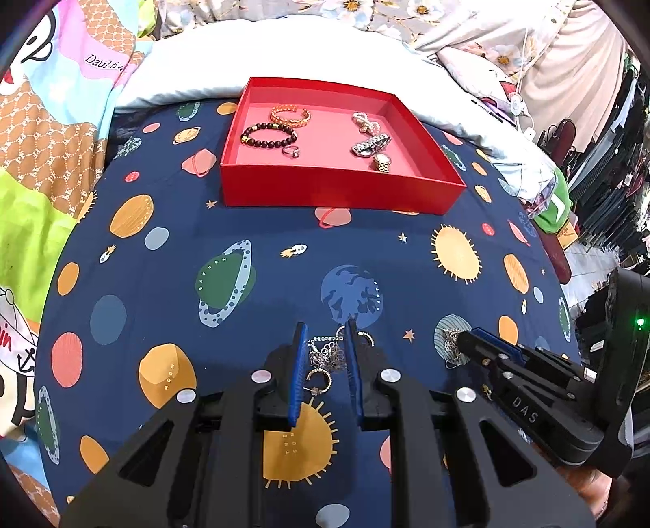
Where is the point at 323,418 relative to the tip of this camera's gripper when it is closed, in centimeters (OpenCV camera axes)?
(-0.1, 6.9, 1.4)

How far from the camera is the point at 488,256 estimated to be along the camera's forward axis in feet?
0.83

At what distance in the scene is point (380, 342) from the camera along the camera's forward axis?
18.0 cm

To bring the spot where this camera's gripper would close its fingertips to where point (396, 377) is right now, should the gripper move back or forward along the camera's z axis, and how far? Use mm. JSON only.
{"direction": "back", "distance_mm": 55}

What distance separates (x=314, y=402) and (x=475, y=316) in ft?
0.56

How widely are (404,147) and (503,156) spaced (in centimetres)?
35.0

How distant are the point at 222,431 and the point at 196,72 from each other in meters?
0.51

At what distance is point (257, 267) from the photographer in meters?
0.19

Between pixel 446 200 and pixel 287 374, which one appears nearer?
pixel 287 374

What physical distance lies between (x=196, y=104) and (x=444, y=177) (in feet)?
1.26

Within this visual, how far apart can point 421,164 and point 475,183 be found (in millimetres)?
120

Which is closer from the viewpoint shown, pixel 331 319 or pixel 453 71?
pixel 331 319

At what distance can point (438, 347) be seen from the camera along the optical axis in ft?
0.61

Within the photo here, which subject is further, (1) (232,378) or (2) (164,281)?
(2) (164,281)

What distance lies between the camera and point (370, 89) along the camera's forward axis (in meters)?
0.33

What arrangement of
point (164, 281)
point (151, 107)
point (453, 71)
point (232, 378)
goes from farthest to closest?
point (453, 71) > point (151, 107) > point (164, 281) > point (232, 378)

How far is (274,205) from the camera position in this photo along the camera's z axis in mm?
221

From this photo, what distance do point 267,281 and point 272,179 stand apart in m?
0.08

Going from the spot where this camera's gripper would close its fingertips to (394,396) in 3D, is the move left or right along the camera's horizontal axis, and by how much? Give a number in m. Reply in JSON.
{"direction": "right", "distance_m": 0.022}

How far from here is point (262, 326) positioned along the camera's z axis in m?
0.17

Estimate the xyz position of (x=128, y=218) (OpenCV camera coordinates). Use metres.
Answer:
(-0.192, -0.045, 0.187)

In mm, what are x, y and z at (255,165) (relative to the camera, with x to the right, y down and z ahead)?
(-54, -76, 178)

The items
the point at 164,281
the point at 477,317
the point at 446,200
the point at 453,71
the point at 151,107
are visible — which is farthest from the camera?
the point at 453,71

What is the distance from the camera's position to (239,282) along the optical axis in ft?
0.60

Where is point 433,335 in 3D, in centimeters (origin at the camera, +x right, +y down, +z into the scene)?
(9.2, 6.0, 19.1)

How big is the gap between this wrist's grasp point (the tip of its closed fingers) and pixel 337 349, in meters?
0.05

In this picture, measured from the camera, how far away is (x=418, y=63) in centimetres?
72.2
